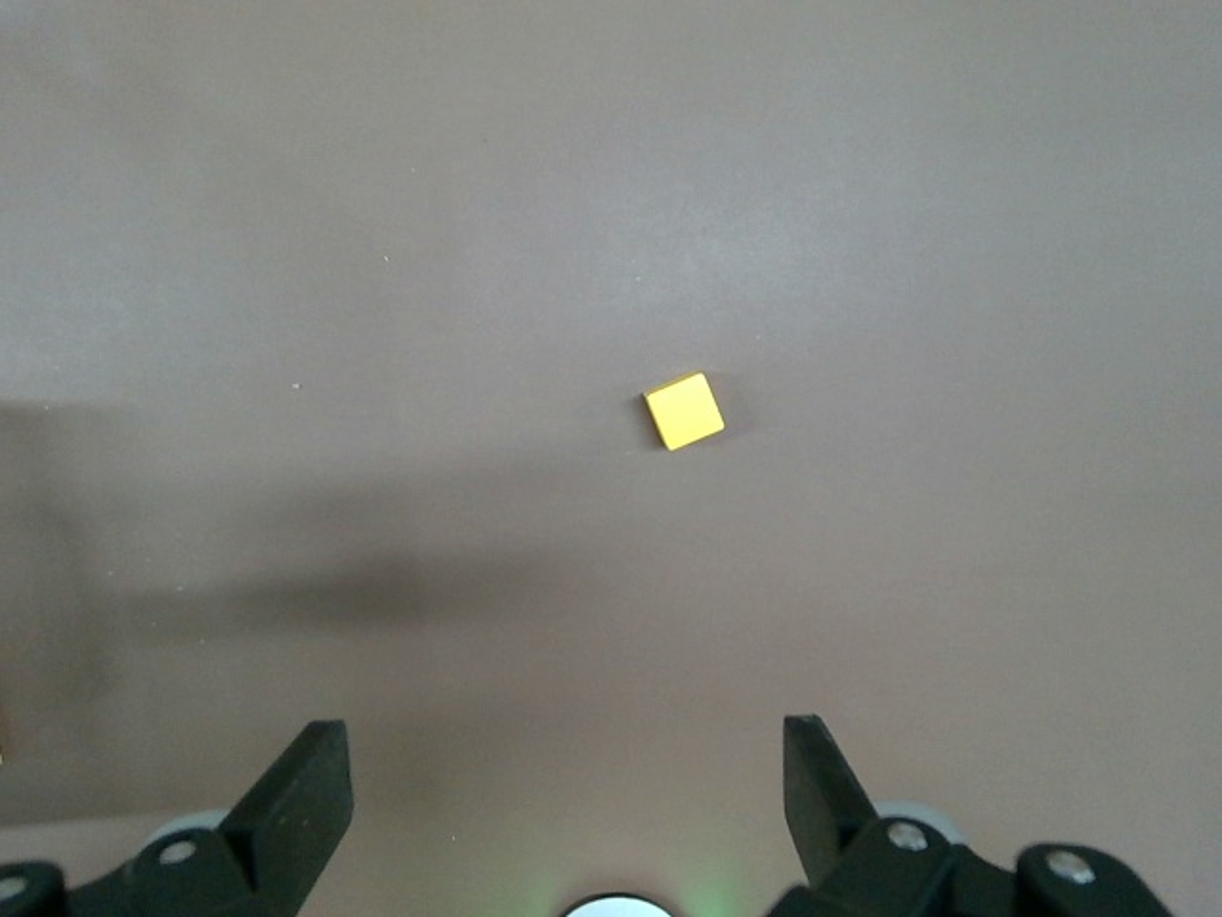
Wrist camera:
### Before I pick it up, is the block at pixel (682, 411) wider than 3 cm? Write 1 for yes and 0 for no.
1

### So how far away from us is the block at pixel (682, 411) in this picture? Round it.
62 cm

